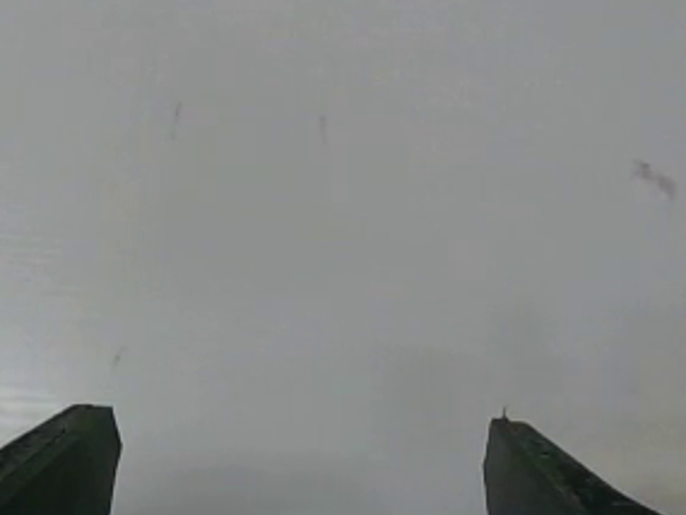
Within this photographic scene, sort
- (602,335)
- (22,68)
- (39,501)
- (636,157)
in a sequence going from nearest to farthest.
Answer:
(39,501), (22,68), (602,335), (636,157)

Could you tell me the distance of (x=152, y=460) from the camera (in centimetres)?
36.5

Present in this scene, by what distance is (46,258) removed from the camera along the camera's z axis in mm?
369

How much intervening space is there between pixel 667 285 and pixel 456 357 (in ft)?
0.402

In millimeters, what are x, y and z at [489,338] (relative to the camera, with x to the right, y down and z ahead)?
(66, 37, 426)

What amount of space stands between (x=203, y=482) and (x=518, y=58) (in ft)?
0.820

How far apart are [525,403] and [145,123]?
0.675 ft

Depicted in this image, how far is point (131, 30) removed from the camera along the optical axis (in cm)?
40.1

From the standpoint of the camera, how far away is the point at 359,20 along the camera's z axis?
43.9 cm

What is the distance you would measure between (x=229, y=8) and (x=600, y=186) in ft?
0.638

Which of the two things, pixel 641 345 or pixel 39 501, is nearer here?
pixel 39 501

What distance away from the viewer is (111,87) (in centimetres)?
39.3

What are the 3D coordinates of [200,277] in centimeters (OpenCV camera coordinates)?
(-5.8, 0.9, 38.7)

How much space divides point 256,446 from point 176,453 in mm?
32

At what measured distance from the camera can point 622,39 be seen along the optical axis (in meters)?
0.488

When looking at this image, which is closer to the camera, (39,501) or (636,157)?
(39,501)

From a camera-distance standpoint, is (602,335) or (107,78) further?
(602,335)

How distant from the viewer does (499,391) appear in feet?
1.384

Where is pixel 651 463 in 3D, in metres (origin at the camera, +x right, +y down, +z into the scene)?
(0.145, 0.097, 0.440)

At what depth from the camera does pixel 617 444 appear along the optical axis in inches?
17.16

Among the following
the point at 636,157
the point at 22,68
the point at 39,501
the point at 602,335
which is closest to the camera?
the point at 39,501

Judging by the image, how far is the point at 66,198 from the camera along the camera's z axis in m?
0.377
